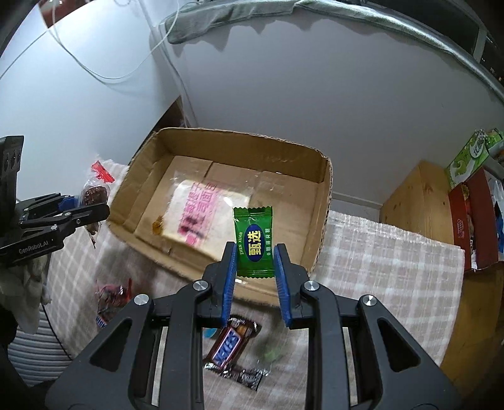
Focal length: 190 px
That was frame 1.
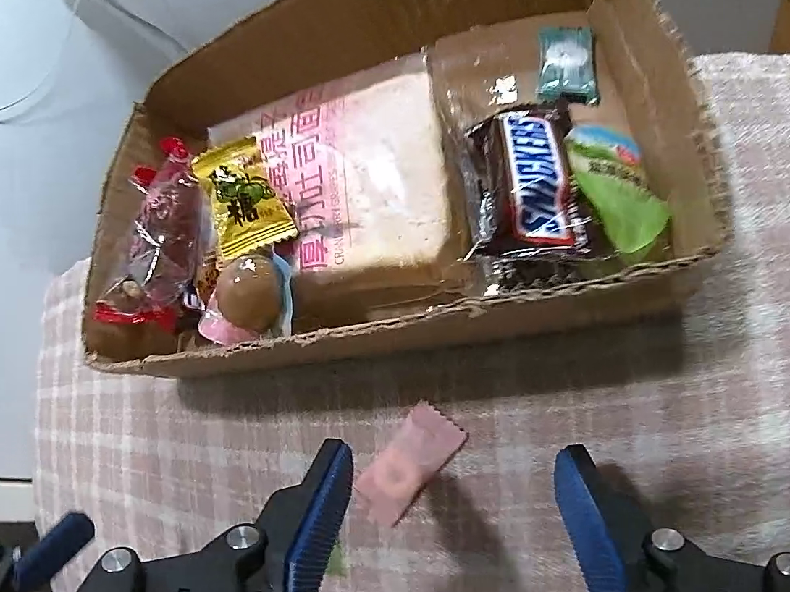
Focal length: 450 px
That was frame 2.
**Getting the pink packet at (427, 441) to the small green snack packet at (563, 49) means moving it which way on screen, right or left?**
right

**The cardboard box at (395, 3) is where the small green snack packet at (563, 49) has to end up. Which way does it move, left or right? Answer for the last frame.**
left

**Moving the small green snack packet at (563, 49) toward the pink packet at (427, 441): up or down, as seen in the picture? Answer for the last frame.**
down

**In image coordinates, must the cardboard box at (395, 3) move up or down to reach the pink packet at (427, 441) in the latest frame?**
down

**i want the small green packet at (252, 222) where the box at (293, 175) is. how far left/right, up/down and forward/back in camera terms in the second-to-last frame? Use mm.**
right by 54 mm, up by 46 mm, forward by 138 mm

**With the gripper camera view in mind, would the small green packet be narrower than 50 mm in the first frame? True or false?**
true

